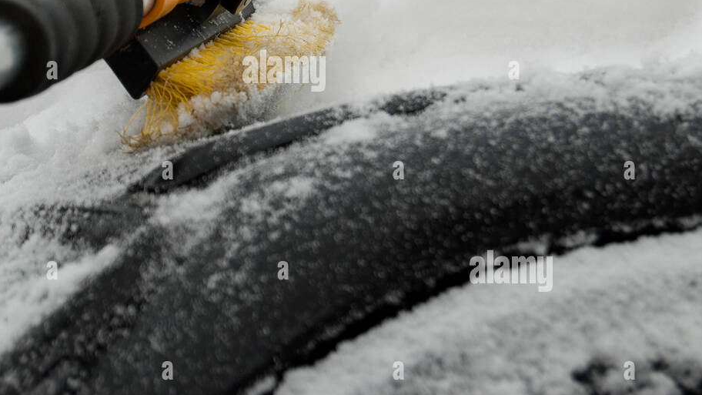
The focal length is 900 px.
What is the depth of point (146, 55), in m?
0.747
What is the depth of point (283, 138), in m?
0.616
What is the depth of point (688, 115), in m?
0.565
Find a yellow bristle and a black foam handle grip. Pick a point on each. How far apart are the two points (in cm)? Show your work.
Yellow bristle: at (226, 72), depth ≈ 77.0 cm
Black foam handle grip: at (63, 20), depth ≈ 55.4 cm
Difference in the image plane ≈ 9.0 cm
Depth difference = 77.0 - 55.4 = 21.6 cm
Total distance = √(difference in the image plane² + depth difference²) = √(9.0² + 21.6²) = 23.4 cm
